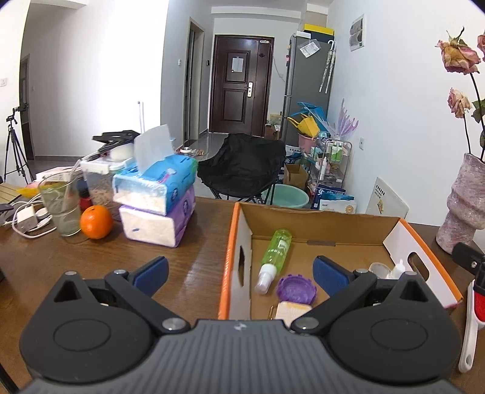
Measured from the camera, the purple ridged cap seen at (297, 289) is 28 centimeters away.
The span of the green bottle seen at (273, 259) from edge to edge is 3 centimeters.
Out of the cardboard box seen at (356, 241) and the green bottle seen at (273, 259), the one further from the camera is the cardboard box.
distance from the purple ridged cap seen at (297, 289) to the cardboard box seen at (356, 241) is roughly 20 centimeters
